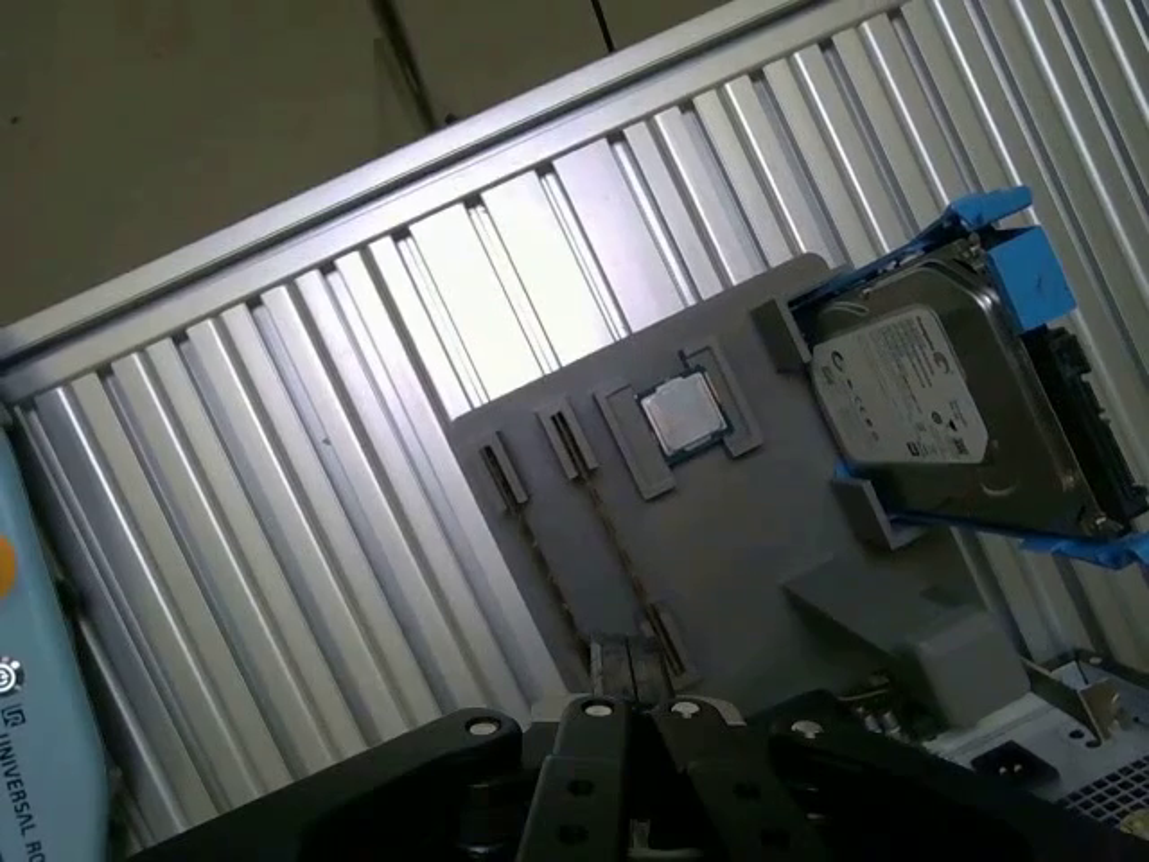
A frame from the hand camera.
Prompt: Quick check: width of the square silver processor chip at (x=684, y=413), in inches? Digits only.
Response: 1.3

